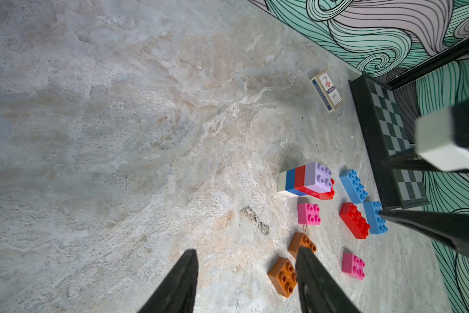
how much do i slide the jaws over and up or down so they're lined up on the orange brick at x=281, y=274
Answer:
Shift it 1.9 in right and 6.4 in down.
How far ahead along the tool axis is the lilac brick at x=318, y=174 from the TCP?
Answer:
The lilac brick at x=318, y=174 is 6.1 in ahead.
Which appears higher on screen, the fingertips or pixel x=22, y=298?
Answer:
The fingertips are higher in the image.
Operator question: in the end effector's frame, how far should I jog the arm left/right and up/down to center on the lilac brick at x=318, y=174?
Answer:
The gripper should go 4.0 in right and 2.2 in down.
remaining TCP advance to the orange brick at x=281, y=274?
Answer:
3.5 in along the approach axis.
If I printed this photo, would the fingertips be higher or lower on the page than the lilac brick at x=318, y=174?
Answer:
The fingertips are lower in the photo.
